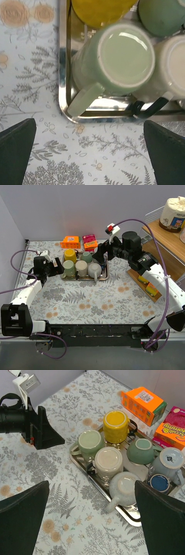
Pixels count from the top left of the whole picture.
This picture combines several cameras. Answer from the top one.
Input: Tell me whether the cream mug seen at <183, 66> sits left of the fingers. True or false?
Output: False.
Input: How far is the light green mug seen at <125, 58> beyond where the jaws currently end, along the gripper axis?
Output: 0.084 m.
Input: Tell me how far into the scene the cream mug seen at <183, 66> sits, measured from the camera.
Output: 0.234 m.
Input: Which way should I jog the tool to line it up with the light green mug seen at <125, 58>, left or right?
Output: Right.
